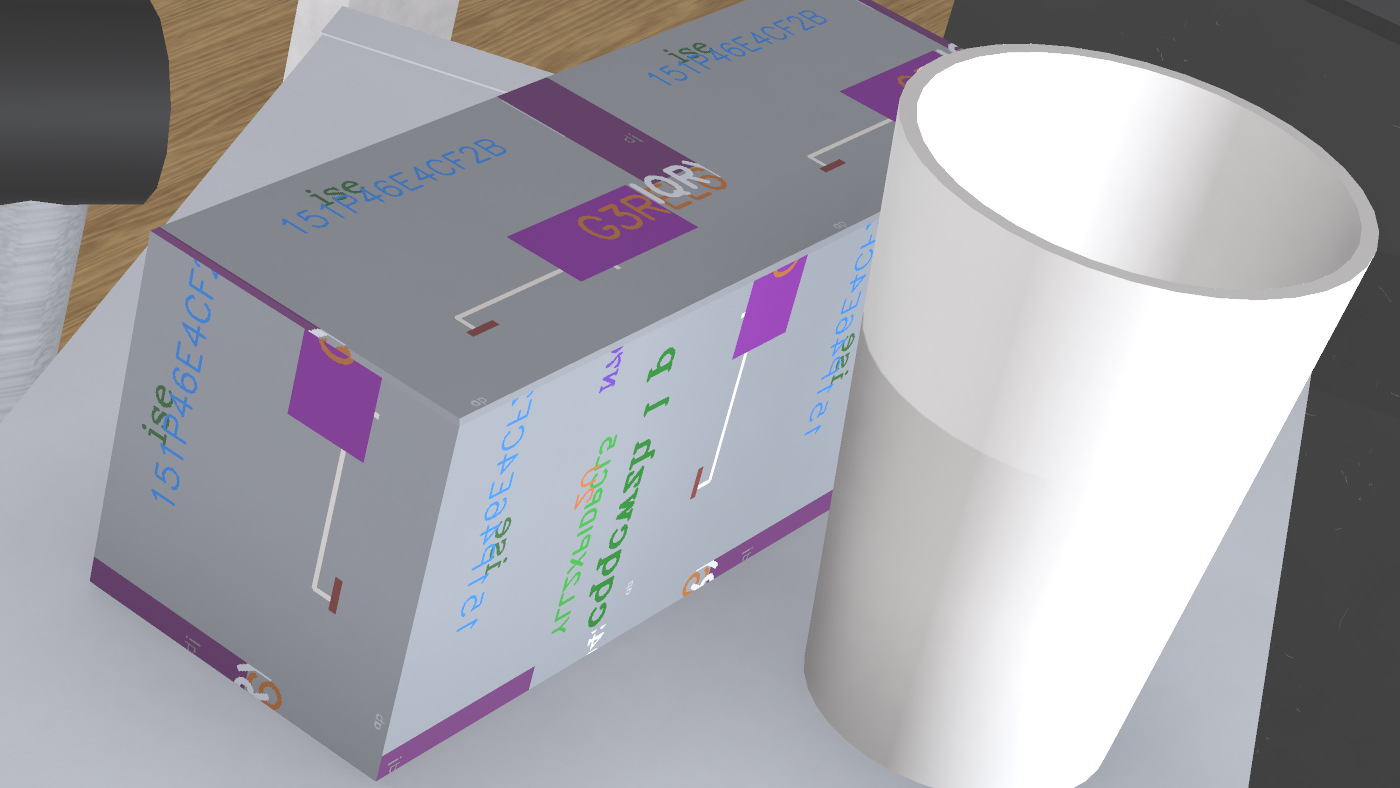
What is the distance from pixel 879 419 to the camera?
58.5 centimetres

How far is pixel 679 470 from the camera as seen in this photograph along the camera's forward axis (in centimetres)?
61.1

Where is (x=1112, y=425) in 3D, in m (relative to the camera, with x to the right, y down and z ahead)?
(0.067, 0.005, 0.558)

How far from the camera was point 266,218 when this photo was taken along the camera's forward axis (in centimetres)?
57.6

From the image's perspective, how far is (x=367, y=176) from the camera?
0.595 metres

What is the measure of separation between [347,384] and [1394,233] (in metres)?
1.090

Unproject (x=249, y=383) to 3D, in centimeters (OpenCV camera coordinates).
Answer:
(-7.3, -0.2, 56.3)

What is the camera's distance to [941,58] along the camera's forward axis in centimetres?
59.3

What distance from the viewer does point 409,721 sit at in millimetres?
574

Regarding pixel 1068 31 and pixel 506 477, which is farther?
pixel 1068 31

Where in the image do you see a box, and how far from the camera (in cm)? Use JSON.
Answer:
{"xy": [506, 373], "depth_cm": 55.2}

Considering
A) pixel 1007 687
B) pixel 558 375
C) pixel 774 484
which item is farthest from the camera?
pixel 774 484

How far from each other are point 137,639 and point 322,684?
3.9cm

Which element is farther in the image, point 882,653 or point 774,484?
point 774,484

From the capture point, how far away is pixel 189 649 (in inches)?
23.31

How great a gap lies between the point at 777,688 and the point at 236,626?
0.102m

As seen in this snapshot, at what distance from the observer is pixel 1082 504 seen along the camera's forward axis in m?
0.568

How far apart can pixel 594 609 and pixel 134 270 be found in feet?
0.460
